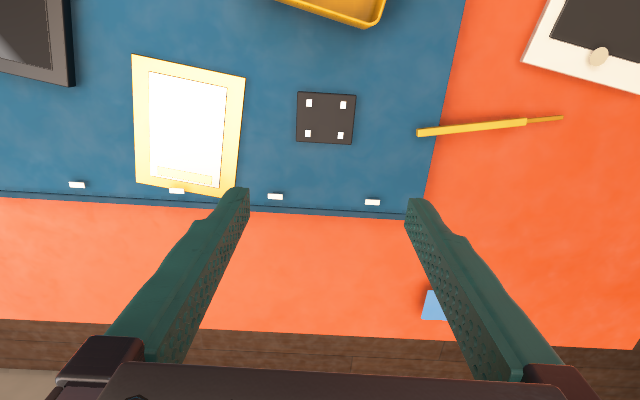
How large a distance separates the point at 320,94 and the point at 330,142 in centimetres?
5.8

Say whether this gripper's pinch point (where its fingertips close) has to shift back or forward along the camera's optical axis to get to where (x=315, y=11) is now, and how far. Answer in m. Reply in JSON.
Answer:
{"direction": "forward", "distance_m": 0.152}

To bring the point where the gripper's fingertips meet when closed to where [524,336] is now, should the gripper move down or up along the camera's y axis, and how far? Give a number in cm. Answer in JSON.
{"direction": "down", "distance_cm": 3.1}

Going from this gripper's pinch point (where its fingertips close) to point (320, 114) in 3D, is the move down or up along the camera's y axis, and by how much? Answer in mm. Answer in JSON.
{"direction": "up", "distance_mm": 106}

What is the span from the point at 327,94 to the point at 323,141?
5.6 centimetres

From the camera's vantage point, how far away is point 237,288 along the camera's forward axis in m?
0.526

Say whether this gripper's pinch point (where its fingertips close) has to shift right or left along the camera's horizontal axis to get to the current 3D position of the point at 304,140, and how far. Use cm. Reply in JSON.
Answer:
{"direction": "left", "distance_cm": 2.3}

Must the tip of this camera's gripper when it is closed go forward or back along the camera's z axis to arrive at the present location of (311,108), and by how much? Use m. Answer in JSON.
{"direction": "forward", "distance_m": 0.214}

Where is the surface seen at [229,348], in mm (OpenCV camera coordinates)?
(-454, 745, 1619)

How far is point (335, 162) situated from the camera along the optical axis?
0.417m

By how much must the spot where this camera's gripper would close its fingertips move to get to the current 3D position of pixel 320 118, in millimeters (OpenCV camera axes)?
(-4, -102, 219)

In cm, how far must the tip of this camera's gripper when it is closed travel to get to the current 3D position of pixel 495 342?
10.1

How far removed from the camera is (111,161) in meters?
0.417

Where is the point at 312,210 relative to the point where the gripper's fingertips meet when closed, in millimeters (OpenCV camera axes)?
(-15, 11, 273)

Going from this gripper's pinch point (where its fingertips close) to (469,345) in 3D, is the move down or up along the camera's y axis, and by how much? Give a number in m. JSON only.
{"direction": "down", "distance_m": 0.039}

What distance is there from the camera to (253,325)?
1.836 ft

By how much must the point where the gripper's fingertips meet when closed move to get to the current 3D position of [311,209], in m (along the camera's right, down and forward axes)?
(-0.016, 0.009, 0.273)

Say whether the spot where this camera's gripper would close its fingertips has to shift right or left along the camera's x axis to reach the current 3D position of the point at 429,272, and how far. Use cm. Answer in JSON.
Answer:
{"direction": "right", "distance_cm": 4.0}

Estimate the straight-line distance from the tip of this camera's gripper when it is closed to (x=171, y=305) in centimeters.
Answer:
9.6

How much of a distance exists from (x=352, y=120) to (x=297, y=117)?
0.217 feet
